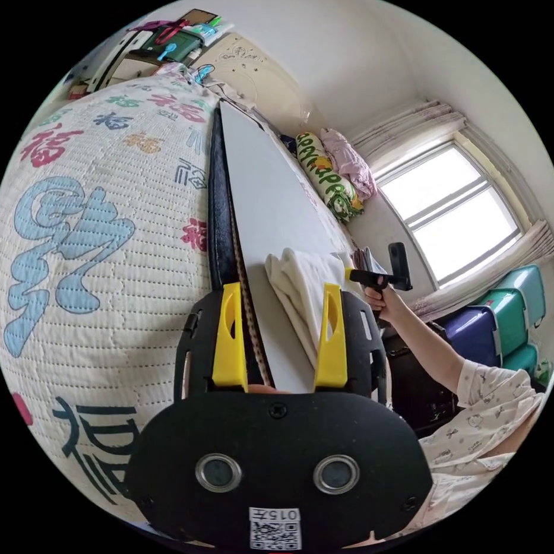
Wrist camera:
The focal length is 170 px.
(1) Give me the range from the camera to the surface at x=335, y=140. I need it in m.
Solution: The camera sees the surface at x=335, y=140 at a depth of 2.111 m.
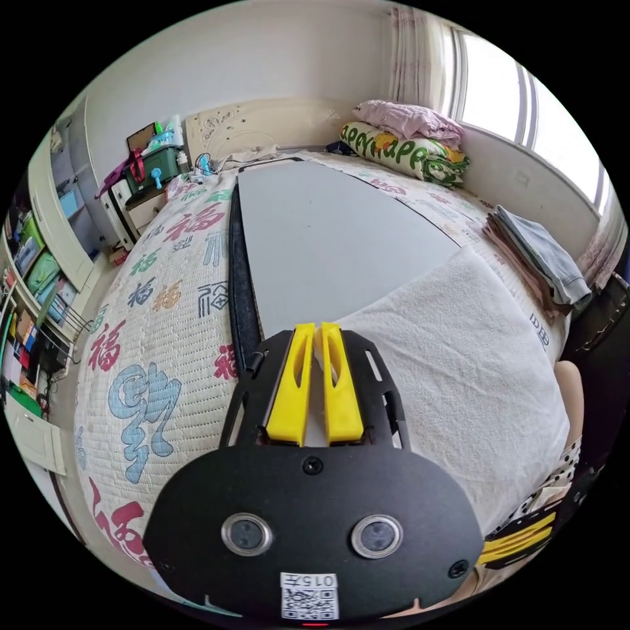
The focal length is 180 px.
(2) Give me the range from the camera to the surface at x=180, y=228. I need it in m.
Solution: The camera sees the surface at x=180, y=228 at a depth of 0.750 m.
